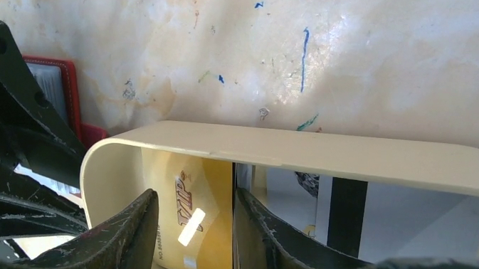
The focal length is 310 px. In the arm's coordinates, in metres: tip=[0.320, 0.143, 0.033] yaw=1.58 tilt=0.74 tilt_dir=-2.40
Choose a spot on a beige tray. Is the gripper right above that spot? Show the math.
Beige tray: pixel (442, 167)
Spot straight below the gripper: (205, 187)
Gap right in the picture ≈ 0.089 m
Gap up in the picture ≈ 0.036 m
Picture right, in the arm's axes = (cos(yaw), sin(yaw)) = (cos(1.58), sin(1.58)) = (-0.009, 1.000)
Picture up, in the arm's axes = (-sin(yaw), cos(yaw)) = (-1.000, -0.009)
Move = gap right × picture right + gap up × picture up = 0.089 × (-0.009, 1.000) + 0.036 × (-1.000, -0.009) = (-0.037, 0.089) m
Target = tip + move = (0.320, 0.143) + (-0.037, 0.089) = (0.283, 0.232) m
Distance to move = √((-0.037)² + 0.089²) = 0.096 m
Lined up (within 0.02 m)? 0.096 ≥ 0.02, so no
